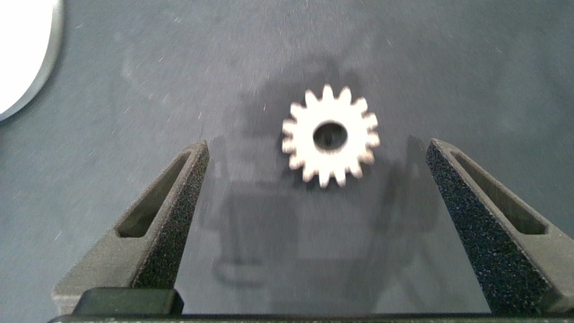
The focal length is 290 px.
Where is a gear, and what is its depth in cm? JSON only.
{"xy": [329, 139], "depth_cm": 14.8}
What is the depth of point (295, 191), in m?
0.160
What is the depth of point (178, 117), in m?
0.154
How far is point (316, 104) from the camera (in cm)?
12.6
